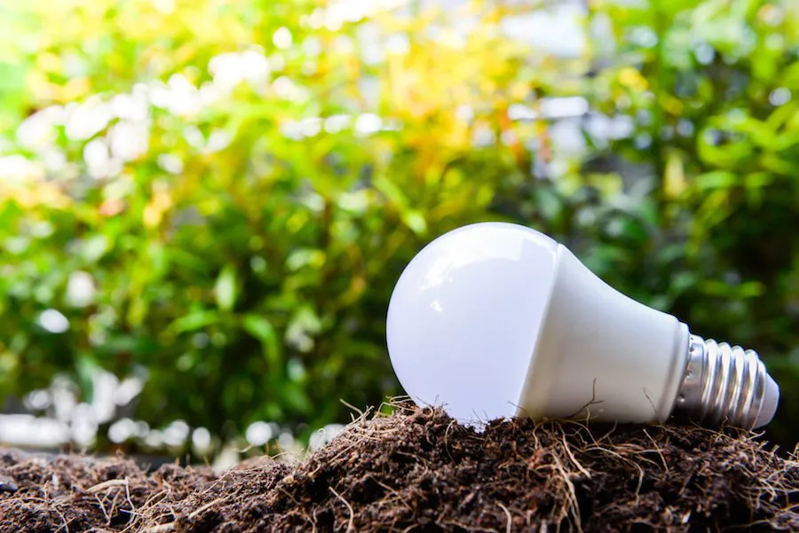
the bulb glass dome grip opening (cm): 5.5
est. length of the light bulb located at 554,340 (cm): 11.4
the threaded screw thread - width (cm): 2.5
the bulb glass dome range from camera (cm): 28.4
